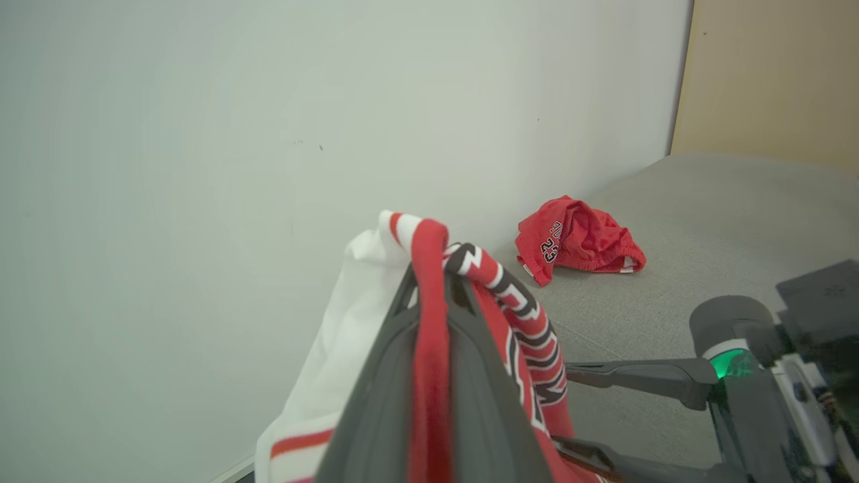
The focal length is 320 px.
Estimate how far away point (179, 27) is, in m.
0.38
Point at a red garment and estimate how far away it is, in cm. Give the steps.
Location: (571, 237)
Endpoints: (517, 246), (628, 229)
Span in pixels = √((628 − 517)² + (246 − 229)²) = 112 px
Real span ≈ 18.5 cm
Depth = focal length × real span ÷ span in pixels = 320 × 18.5 ÷ 112 = 52.9 cm
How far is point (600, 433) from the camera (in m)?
0.46
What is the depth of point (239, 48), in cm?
42.7
